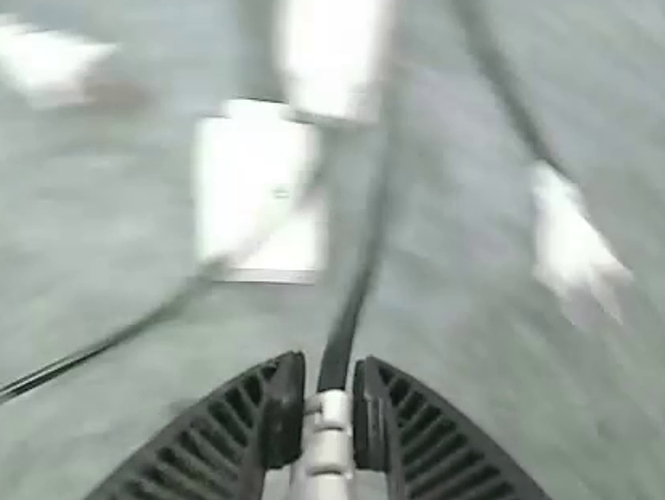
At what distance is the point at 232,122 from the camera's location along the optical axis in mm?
247

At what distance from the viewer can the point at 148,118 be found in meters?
0.24

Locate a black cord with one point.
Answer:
[355,299]

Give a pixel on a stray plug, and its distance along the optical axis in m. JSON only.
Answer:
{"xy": [572, 248], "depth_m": 0.249}

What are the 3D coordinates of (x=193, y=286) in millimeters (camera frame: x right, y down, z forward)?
(-45, 12, 236)

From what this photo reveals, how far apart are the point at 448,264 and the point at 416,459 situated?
142mm

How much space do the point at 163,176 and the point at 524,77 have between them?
0.430ft

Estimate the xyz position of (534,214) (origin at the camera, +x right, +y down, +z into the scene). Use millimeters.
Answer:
(70, -12, 250)

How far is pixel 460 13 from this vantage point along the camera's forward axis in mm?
262

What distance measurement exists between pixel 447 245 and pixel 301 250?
49 millimetres

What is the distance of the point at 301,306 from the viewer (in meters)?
0.24

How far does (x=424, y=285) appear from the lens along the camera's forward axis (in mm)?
242

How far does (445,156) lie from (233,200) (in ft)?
0.24

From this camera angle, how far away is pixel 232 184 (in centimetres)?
24.3

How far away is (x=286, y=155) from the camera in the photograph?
24.7 cm

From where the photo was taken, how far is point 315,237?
242 millimetres

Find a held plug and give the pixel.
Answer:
[309,495]
